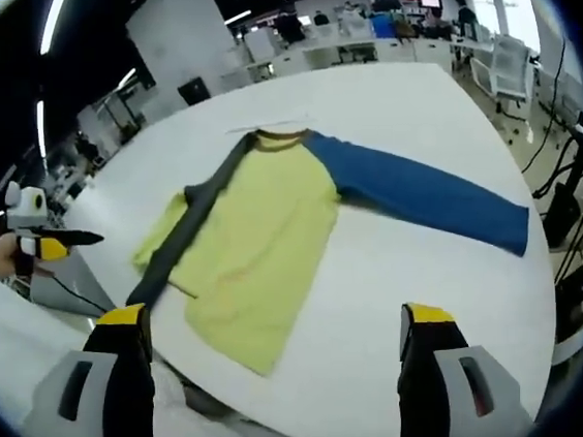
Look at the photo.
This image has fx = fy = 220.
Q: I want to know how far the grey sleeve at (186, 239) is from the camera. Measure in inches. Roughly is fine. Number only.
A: 13
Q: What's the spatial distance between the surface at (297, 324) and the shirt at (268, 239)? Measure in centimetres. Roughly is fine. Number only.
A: 12
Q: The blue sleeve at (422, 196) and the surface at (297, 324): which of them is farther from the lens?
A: blue sleeve at (422, 196)
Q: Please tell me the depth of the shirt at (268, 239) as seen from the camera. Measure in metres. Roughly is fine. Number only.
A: 0.29
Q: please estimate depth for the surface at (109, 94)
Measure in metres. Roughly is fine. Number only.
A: 2.80
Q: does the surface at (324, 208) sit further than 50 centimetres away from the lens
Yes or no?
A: no
